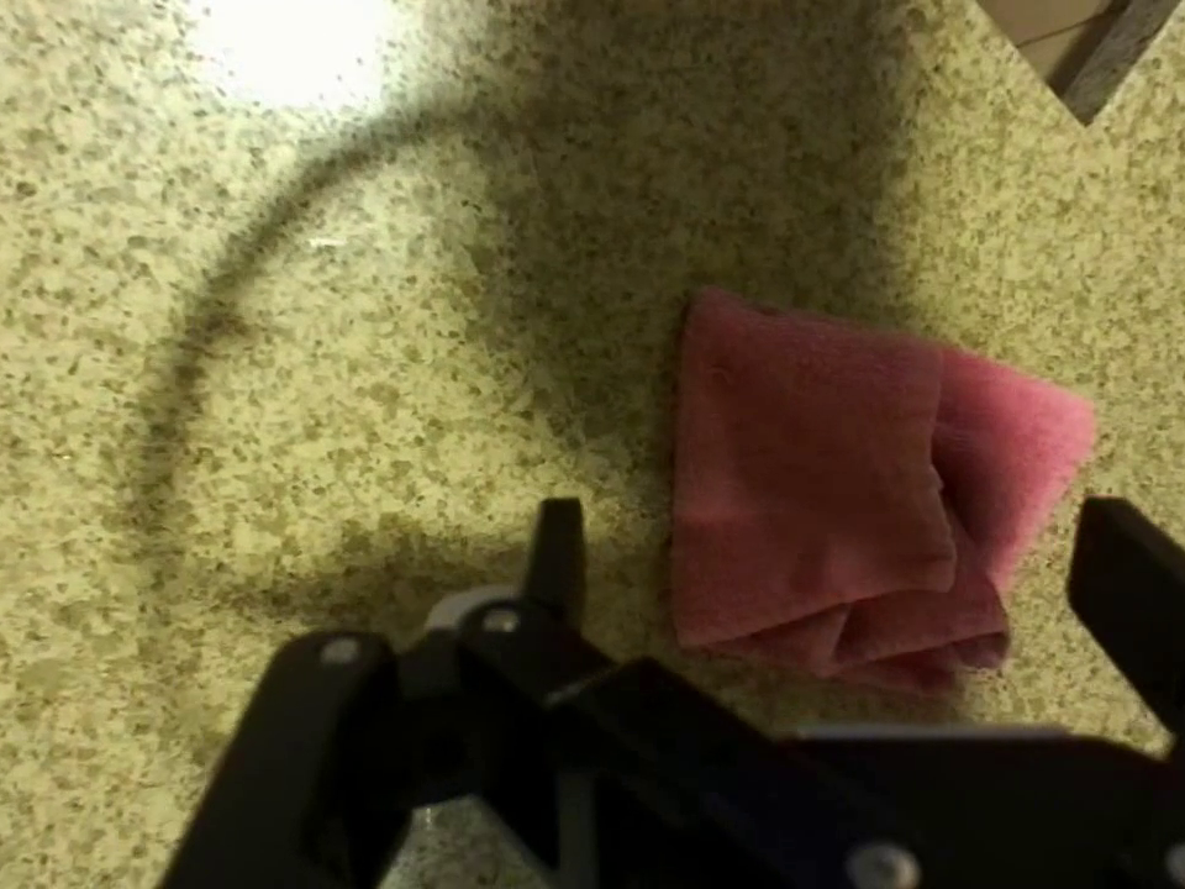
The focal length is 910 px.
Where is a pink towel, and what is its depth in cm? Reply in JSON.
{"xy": [881, 458], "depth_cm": 33.4}
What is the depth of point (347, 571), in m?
0.312
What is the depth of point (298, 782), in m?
0.086
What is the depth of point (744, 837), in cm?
7.3
